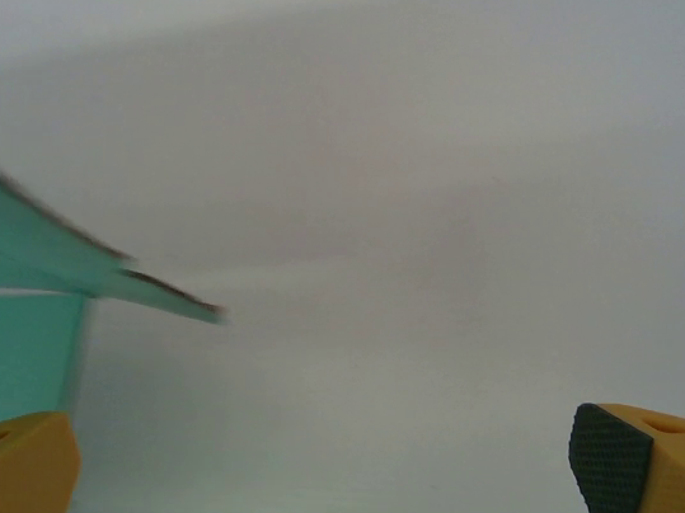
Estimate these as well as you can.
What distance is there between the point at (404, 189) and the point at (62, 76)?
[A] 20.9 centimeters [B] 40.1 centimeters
[A] 20.9 centimeters
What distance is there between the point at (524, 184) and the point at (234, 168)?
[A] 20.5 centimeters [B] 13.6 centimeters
[B] 13.6 centimeters
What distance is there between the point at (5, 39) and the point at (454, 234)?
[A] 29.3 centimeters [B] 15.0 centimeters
[A] 29.3 centimeters
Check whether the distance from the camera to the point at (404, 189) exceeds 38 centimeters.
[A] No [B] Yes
[A] No
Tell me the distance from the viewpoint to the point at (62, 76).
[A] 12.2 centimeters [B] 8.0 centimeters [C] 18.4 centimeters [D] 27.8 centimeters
[D] 27.8 centimeters
